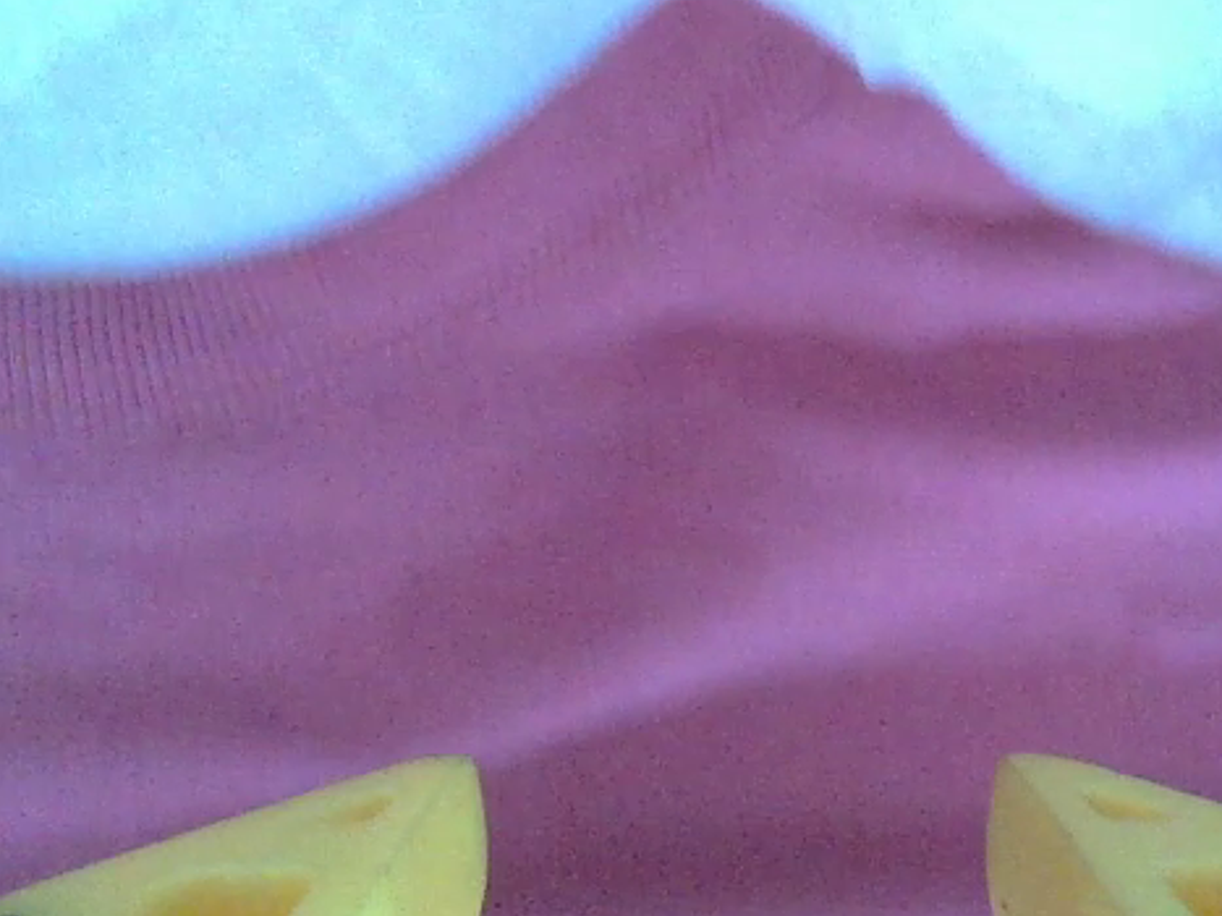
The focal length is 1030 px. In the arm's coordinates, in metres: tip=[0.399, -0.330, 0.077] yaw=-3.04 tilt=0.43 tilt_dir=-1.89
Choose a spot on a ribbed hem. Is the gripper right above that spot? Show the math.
Ribbed hem: pixel (718, 71)
Where the gripper would land: (665, 651)
Gap right in the image ≈ 0.007 m
Gap up in the image ≈ 0.079 m
Image right, in the arm's axes = (cos(yaw), sin(yaw)) = (cos(-3.04), sin(-3.04)) = (-0.995, -0.101)
Image up, in the arm's axes = (-sin(yaw), cos(yaw)) = (0.101, -0.995)
Move = gap right · image right + gap up · image up = 0.007 · (-0.995, -0.101) + 0.079 · (0.101, -0.995) = (0.001, -0.079) m
New position = tip + move = (0.399, -0.330) + (0.001, -0.079) = (0.400, -0.409) m
Length of the move = √(0.001² + (-0.079)²) = 0.079 m
Lined up (within 0.02 m)? 0.079 ≥ 0.02, so no
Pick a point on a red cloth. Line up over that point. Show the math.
Red cloth: pixel (718, 469)
Where the gripper would land: (665, 651)
Gap right in the image ≈ 0.008 m
Gap up in the image ≈ 0.025 m
Image right, in the arm's axes = (cos(yaw), sin(yaw)) = (cos(-3.04), sin(-3.04)) = (-0.995, -0.101)
Image up, in the arm's axes = (-sin(yaw), cos(yaw)) = (0.101, -0.995)
Move = gap right · image right + gap up · image up = 0.008 · (-0.995, -0.101) + 0.025 · (0.101, -0.995) = (-0.005, -0.026) m
New position = tip + move = (0.399, -0.330) + (-0.005, -0.026) = (0.394, -0.356) m
Length of the move = √((-0.005)² + (-0.026)²) = 0.026 m
Lined up to begin with (within 0.02 m)? 0.026 ≥ 0.02, so no
